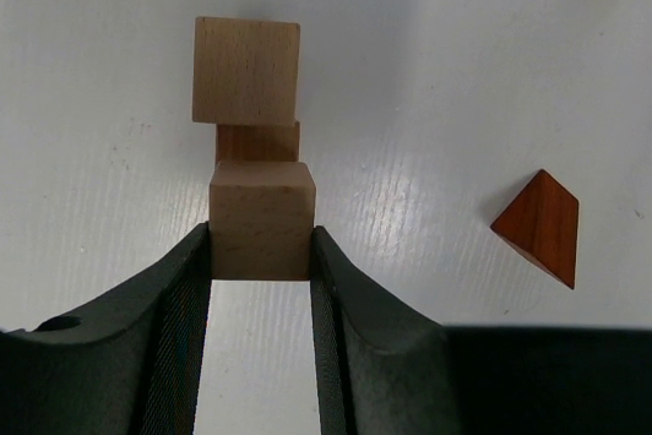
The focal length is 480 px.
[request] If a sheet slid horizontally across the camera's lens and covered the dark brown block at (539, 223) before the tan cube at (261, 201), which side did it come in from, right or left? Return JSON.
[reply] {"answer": "right"}
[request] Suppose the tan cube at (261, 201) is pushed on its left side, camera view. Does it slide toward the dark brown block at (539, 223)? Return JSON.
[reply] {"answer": "yes"}
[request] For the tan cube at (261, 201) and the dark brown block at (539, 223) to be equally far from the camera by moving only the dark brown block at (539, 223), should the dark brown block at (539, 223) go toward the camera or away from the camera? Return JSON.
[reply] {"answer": "toward the camera"}
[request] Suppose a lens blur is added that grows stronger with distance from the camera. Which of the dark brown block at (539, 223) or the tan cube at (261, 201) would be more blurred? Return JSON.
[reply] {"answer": "the dark brown block"}
